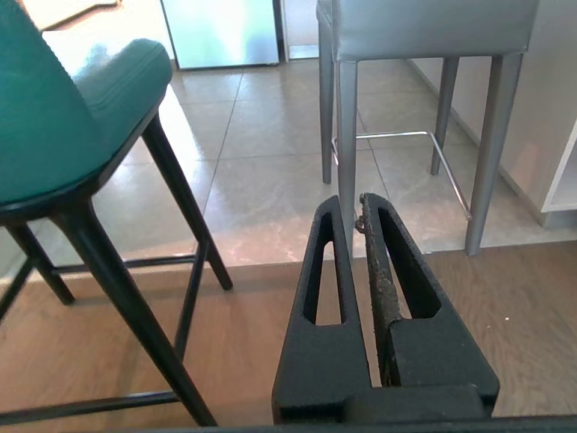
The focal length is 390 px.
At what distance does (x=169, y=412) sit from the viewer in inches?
31.26

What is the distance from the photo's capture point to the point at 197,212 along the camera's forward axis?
2.801ft

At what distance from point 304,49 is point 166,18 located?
0.83 meters

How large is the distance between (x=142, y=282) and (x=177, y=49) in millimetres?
1773

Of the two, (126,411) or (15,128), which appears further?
(126,411)

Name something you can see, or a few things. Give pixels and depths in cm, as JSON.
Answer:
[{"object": "teal stool", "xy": [7, 107], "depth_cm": 34.7}]

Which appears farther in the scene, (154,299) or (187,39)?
(187,39)

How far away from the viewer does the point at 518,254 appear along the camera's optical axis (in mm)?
1021

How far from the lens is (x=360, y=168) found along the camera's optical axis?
4.753 ft

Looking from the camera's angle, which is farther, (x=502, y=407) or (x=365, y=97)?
(x=365, y=97)

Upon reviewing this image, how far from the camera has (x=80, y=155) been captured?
1.373 ft

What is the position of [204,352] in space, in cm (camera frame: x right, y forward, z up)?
(-18.9, 89.7, -30.7)

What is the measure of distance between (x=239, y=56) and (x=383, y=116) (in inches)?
42.11

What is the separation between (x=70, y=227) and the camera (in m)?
0.47

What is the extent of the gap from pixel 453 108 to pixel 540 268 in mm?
866

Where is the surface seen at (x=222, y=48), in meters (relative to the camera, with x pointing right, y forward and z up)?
(-0.389, 2.368, 1.008)

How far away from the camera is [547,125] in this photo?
0.94 meters

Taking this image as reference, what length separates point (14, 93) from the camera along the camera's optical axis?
0.34m
